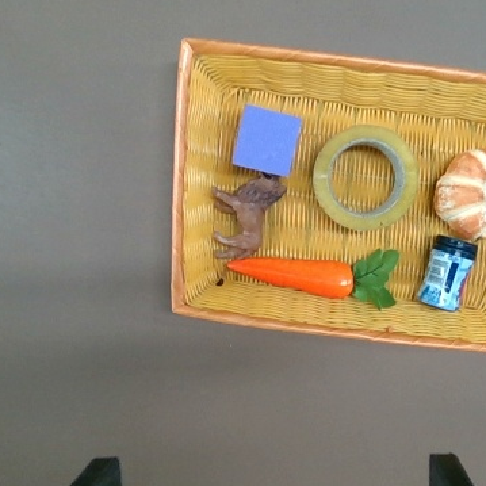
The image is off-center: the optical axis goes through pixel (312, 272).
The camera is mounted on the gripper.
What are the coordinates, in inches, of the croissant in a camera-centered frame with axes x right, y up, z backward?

6.4, 3.5, -22.0

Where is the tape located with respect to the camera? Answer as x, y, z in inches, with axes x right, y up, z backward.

2.8, 5.5, -21.6

